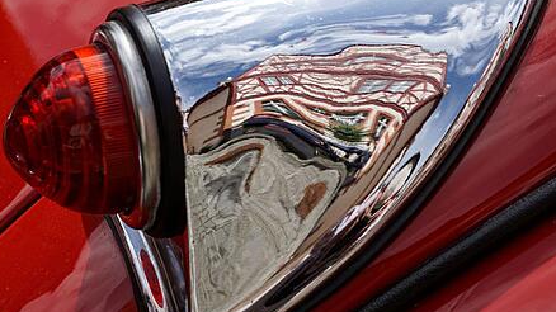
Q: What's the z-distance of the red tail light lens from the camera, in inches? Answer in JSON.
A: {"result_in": 23}
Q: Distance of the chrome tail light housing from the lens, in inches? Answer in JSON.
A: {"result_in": 24}
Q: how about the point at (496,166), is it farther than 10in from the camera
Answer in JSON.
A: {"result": true}
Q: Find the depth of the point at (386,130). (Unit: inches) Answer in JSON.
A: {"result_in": 24}
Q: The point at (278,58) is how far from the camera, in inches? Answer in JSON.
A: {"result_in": 24}
